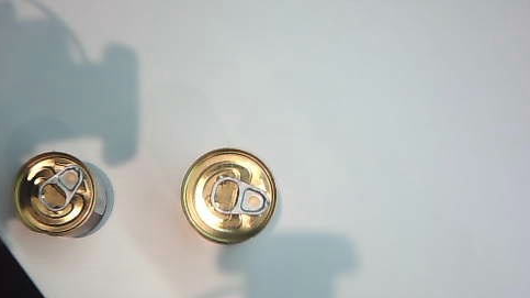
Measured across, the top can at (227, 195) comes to 5 centimetres.
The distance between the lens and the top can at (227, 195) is 28 centimetres.
